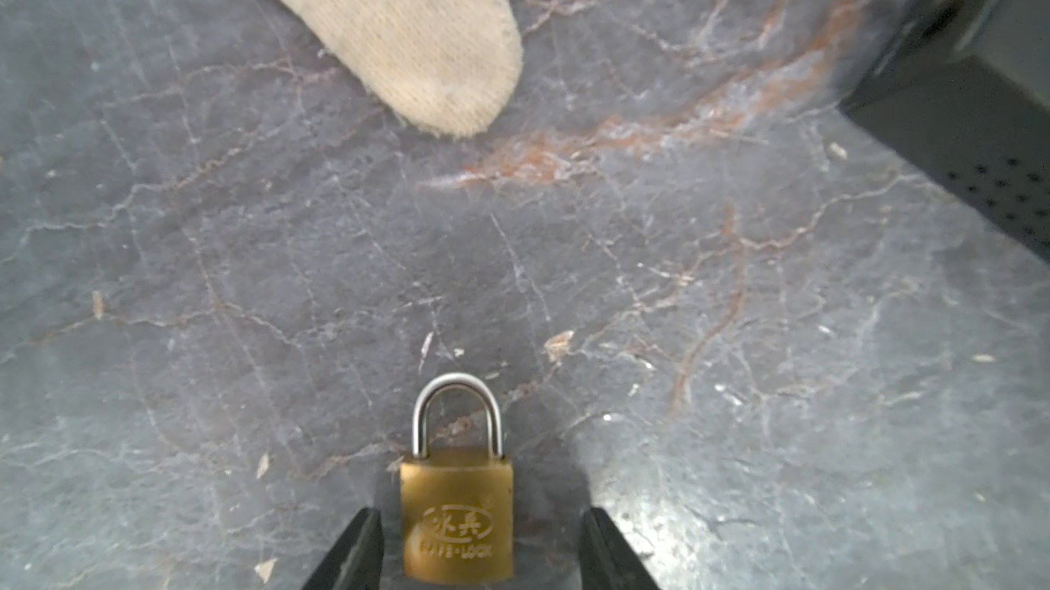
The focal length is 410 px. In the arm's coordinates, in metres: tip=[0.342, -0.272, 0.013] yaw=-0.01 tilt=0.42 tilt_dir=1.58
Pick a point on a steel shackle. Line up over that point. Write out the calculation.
Steel shackle: pixel (453, 381)
Where the gripper would land: (472, 537)
Offset right in the image ≈ -0.004 m
Offset up in the image ≈ 0.033 m
Image right, in the arm's axes = (cos(yaw), sin(yaw)) = (cos(-0.01), sin(-0.01)) = (1.000, -0.010)
Image up, in the arm's axes = (-sin(yaw), cos(yaw)) = (0.010, 1.000)
Move = offset right × image right + offset up × image up = -0.004 × (1.000, -0.010) + 0.033 × (0.010, 1.000) = (-0.004, 0.033) m
New position = tip + move = (0.342, -0.272) + (-0.004, 0.033) = (0.338, -0.239) m
Distance to move = √((-0.004)² + 0.033²) = 0.033 m
Lined up already (within 0.02 m)? 0.033 ≥ 0.02, so no
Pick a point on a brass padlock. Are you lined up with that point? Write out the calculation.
Brass padlock: pixel (453, 482)
Where the gripper would land: (472, 537)
Offset right in the image ≈ -0.004 m
Offset up in the image ≈ 0.014 m
Image right, in the arm's axes = (cos(yaw), sin(yaw)) = (cos(-0.01), sin(-0.01)) = (1.000, -0.010)
Image up, in the arm's axes = (-sin(yaw), cos(yaw)) = (0.010, 1.000)
Move = offset right × image right + offset up × image up = -0.004 × (1.000, -0.010) + 0.014 × (0.010, 1.000) = (-0.004, 0.014) m
New position = tip + move = (0.342, -0.272) + (-0.004, 0.014) = (0.338, -0.258) m
Distance to move = √((-0.004)² + 0.014²) = 0.015 m
Lined up (within 0.02 m)? 0.015 < 0.02, so yes
